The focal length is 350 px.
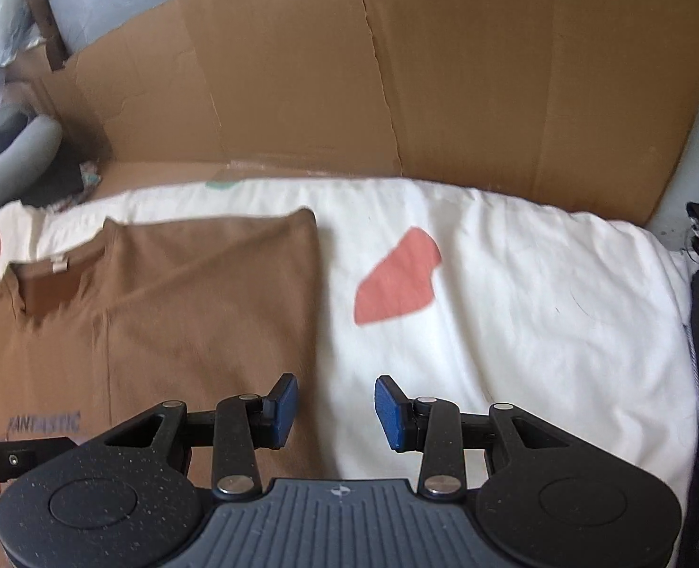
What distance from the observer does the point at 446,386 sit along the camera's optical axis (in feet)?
0.544

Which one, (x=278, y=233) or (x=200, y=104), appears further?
(x=200, y=104)

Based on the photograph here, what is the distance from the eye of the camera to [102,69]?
319 millimetres

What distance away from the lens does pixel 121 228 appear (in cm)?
27.2

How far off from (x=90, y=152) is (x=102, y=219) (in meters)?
0.306

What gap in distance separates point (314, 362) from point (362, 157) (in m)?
0.196

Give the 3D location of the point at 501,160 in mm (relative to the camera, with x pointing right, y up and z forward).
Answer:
(116, 95, 239)

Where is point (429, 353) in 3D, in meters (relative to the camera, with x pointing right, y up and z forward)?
(0.042, -0.037, 0.179)

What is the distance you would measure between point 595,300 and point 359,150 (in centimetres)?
22.4

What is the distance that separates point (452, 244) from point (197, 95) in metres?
0.312

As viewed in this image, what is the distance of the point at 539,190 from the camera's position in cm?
24.3

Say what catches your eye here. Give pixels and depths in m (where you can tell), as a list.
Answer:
- grey ring cushion (5, 143)
- white sheet (535, 310): 0.181 m
- tall cardboard panel (346, 83): 0.243 m

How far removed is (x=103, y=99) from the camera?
367 mm

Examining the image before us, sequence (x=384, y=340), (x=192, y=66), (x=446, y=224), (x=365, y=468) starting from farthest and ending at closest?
(x=192, y=66) > (x=446, y=224) > (x=384, y=340) > (x=365, y=468)

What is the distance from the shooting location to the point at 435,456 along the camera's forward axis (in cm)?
5.9

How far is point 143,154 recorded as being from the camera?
43.5 centimetres

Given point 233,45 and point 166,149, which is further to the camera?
point 166,149

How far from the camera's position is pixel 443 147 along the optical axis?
10.01 inches
